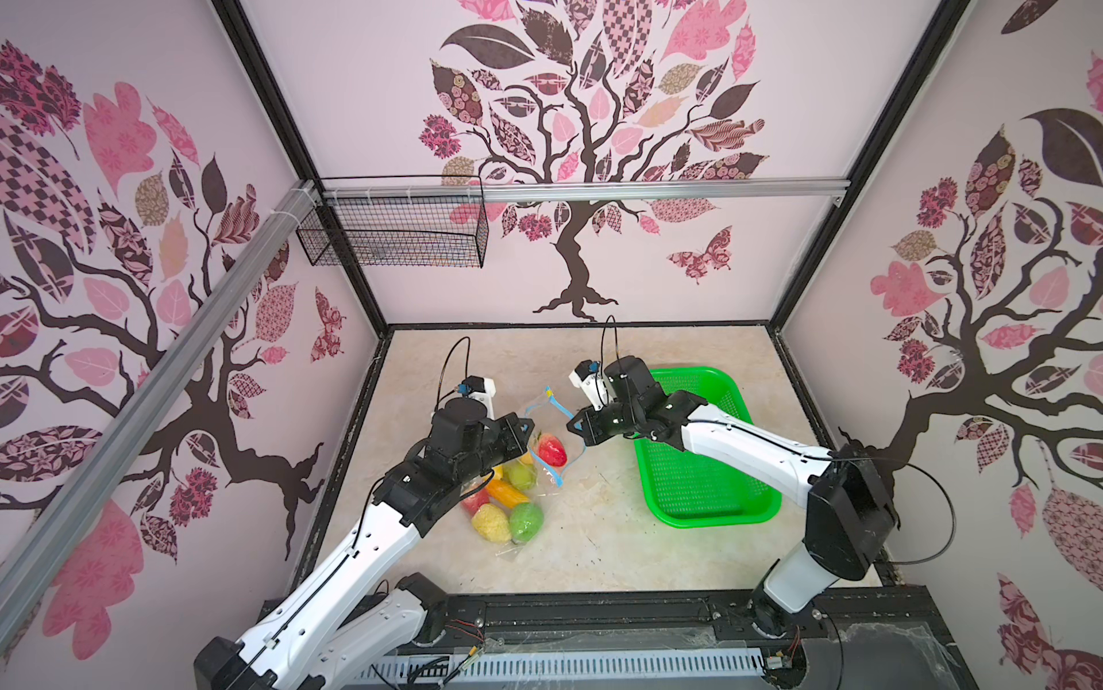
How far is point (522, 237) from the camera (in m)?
1.066
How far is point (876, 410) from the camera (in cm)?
82.9
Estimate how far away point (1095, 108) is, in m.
0.528
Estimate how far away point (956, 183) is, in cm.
70.9
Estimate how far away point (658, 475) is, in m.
0.938
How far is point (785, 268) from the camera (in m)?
1.161
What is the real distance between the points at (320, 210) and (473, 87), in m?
0.431
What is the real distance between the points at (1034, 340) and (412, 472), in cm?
88.5
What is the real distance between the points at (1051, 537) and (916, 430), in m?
0.245
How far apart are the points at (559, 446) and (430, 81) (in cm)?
74.3
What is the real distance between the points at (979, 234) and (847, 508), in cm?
56.5
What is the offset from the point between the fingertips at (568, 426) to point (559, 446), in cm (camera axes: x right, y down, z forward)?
-1.7, 4.1, 0.8
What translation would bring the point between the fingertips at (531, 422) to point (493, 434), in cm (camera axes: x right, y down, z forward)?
-5.0, 0.3, -10.5
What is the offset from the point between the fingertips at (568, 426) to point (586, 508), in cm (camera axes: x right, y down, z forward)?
4.1, 18.8, 7.2
